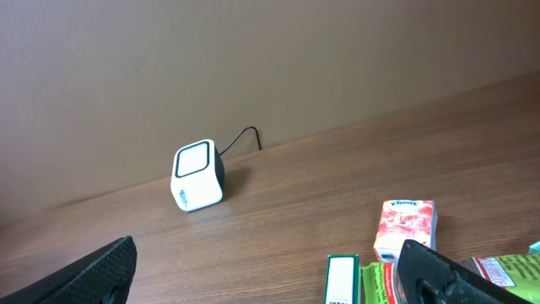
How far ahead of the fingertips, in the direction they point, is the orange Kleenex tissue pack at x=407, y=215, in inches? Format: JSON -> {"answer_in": 6}
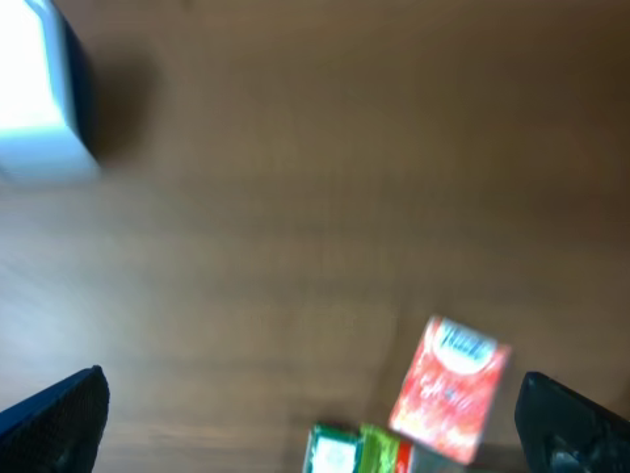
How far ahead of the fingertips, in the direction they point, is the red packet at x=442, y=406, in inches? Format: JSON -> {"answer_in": 5}
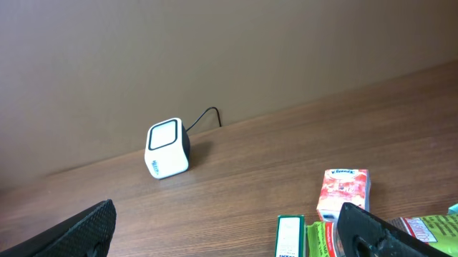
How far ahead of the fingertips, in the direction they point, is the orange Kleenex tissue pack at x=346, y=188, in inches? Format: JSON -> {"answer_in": 6}
